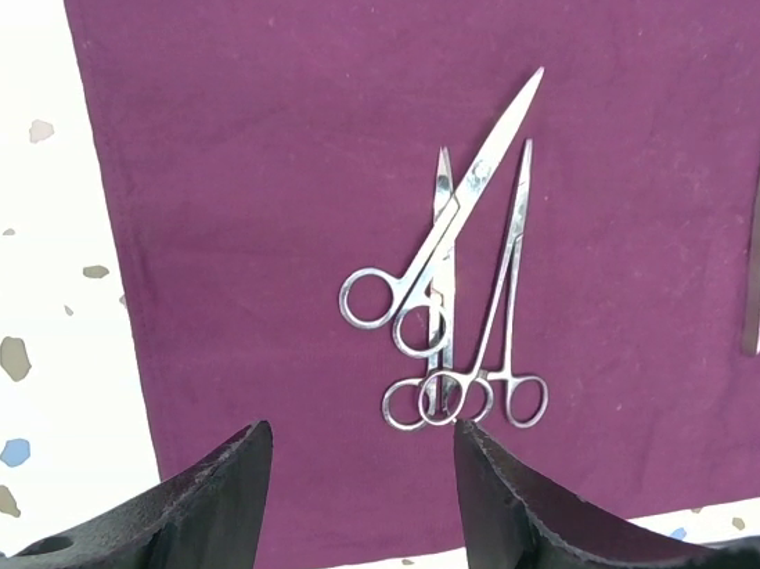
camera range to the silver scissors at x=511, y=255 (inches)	10.1
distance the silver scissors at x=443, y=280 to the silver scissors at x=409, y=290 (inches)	0.7
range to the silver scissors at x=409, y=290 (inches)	10.0
